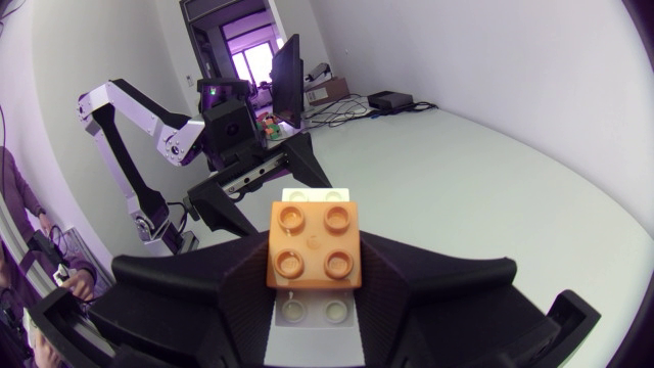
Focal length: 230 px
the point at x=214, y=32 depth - 3423 mm
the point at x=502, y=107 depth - 492 mm
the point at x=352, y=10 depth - 1242 mm
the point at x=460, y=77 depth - 627 mm
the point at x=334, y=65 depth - 2369 mm
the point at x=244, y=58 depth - 3830 mm
